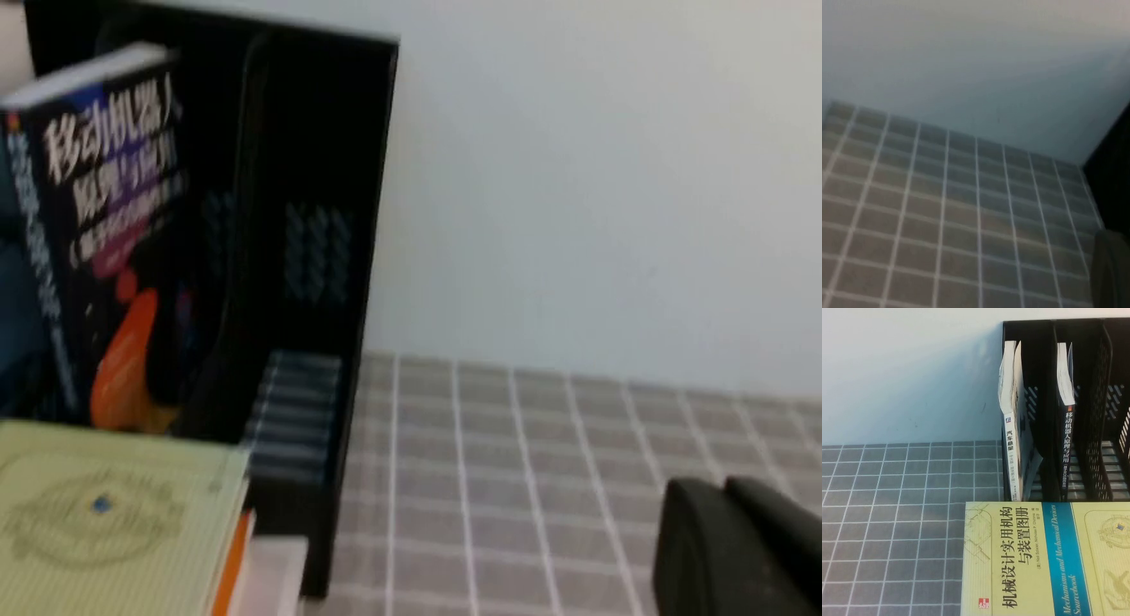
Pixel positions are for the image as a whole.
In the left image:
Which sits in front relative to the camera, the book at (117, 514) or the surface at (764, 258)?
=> The book at (117, 514)
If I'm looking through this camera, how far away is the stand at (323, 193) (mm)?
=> 543 millimetres
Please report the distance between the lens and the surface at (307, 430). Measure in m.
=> 0.543 metres
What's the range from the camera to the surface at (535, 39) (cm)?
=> 52.0 centimetres
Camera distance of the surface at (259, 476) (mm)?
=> 374 millimetres
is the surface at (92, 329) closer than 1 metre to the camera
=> Yes
